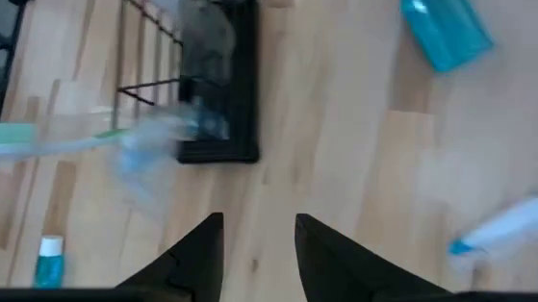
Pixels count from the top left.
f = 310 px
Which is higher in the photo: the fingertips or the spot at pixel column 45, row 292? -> the fingertips
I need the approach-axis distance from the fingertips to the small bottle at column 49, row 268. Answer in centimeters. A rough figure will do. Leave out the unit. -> 20
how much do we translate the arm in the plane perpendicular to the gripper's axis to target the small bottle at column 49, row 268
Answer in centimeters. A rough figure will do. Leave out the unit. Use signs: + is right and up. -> (-22, -17)
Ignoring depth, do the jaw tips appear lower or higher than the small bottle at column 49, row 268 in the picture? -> higher
